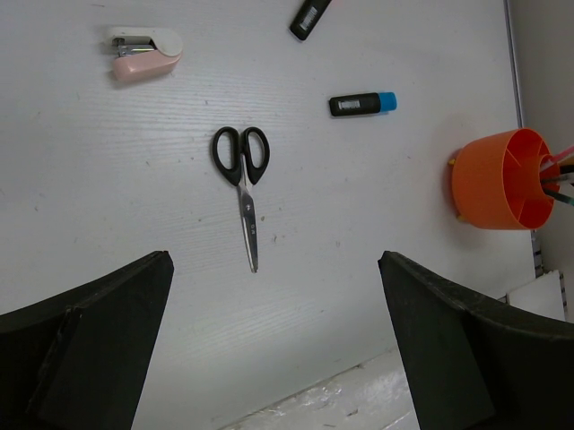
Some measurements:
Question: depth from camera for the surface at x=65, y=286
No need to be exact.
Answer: roughly 12 inches

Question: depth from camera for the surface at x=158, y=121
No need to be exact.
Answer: roughly 13 inches

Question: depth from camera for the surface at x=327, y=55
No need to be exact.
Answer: roughly 17 inches

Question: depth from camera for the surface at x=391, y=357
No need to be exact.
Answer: roughly 19 inches

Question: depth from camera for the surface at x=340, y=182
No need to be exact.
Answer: roughly 18 inches

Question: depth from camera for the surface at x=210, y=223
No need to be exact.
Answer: roughly 14 inches

